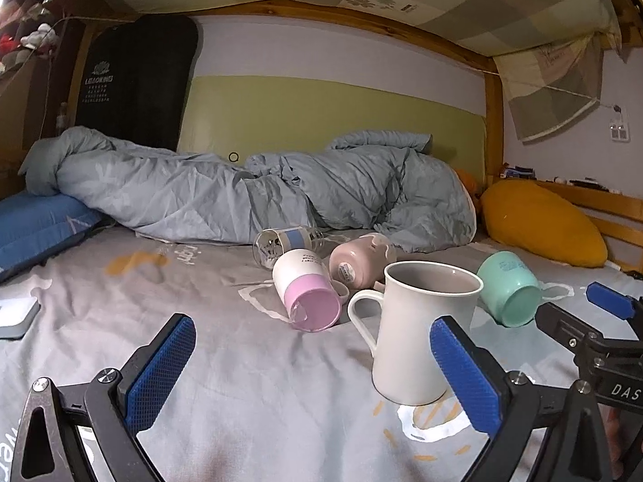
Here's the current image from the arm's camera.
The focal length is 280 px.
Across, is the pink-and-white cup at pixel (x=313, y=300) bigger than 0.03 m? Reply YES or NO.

YES

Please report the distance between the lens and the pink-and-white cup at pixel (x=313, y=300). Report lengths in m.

The camera is 0.306 m from the pink-and-white cup at pixel (x=313, y=300).

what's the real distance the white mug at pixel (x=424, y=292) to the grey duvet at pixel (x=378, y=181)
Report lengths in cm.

Best guess: 68.9 cm.

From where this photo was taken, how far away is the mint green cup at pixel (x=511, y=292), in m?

The mint green cup at pixel (x=511, y=292) sits about 0.284 m away.

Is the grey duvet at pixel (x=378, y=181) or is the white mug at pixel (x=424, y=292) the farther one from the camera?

The more distant is the grey duvet.

